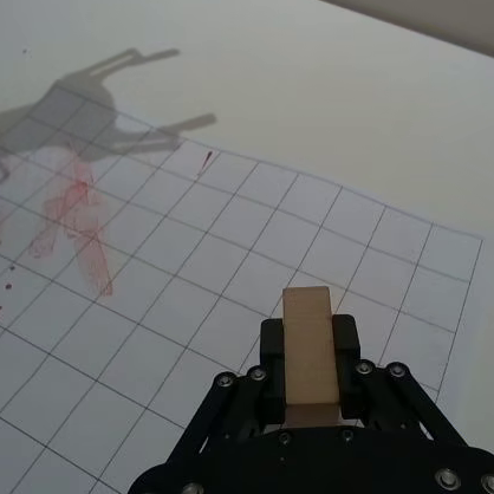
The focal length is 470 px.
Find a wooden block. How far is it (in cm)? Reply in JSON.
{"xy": [309, 342], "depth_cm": 15.6}
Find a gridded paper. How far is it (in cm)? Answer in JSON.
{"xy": [98, 275], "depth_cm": 23.5}
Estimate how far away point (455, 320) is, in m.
0.219
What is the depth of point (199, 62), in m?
0.323
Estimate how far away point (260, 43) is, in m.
0.335
